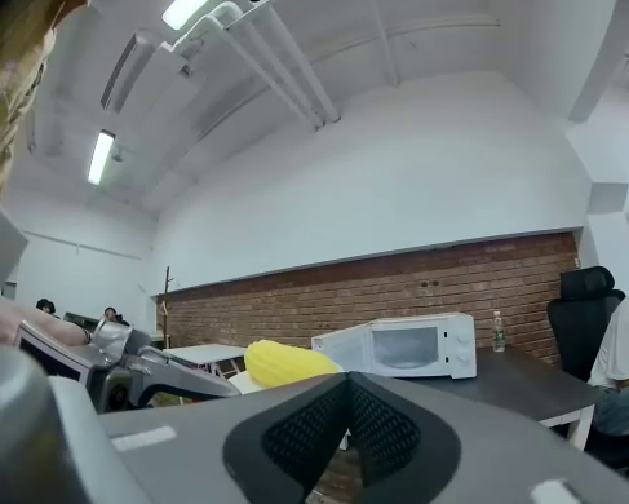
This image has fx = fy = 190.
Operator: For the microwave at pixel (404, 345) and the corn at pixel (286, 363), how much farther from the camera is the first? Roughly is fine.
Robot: About 50 centimetres.
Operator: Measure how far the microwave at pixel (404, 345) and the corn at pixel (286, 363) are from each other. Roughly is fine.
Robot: Straight line: 70 centimetres.
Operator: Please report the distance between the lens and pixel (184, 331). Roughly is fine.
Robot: It's about 252 centimetres away.
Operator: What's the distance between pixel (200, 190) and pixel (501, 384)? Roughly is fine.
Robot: That's roughly 360 centimetres.
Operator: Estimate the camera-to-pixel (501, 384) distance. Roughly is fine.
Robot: It's about 36 centimetres away.
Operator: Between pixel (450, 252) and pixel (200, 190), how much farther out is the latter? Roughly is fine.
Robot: 174 centimetres behind.
